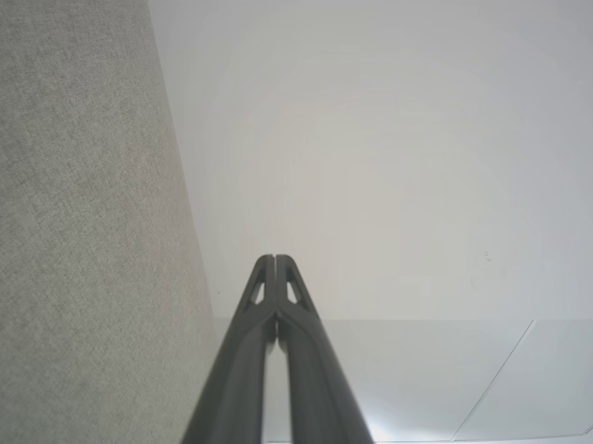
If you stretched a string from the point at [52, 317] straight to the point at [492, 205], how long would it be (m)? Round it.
0.66 m
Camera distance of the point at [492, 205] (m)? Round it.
0.58 m
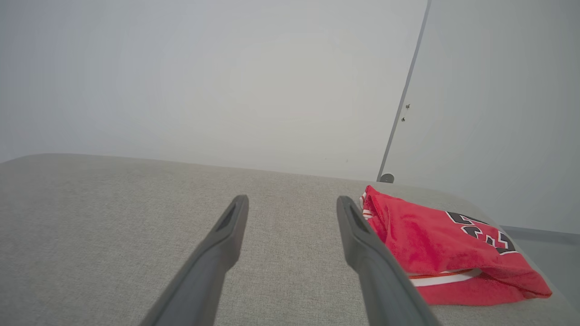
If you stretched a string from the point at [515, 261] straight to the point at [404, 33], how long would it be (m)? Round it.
0.49 m
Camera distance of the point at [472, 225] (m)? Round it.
0.31 m
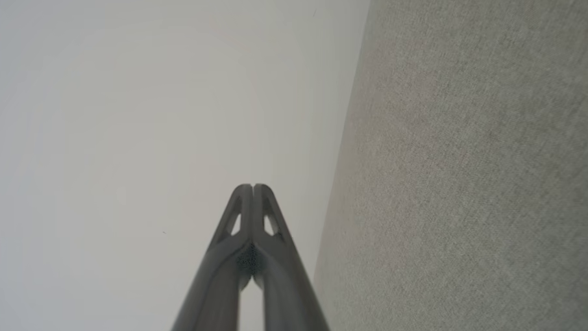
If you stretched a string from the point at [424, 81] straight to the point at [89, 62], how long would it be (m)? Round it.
0.51 m
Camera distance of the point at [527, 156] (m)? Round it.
0.15 m
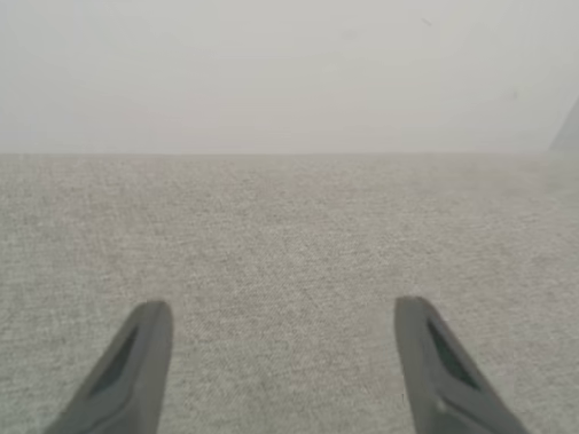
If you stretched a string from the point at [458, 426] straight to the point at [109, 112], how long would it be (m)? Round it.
0.43 m
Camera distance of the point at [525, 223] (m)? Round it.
0.27 m
